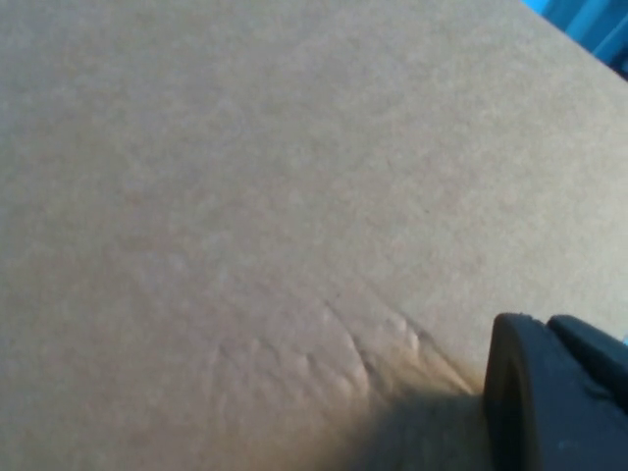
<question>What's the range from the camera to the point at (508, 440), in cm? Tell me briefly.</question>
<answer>Measured from the camera, the point at (508, 440) is 10.0 centimetres away.</answer>
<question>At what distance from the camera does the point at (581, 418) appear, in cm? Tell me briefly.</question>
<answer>The point at (581, 418) sits 8.0 centimetres from the camera.</answer>
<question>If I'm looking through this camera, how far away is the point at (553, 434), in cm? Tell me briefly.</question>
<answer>In this image, the depth of the point at (553, 434) is roughly 7.5 centimetres.</answer>
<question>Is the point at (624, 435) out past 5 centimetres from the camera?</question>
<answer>yep</answer>
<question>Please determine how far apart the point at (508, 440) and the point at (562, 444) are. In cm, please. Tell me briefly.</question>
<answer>Straight-line distance, the point at (508, 440) to the point at (562, 444): 2.9 centimetres.</answer>
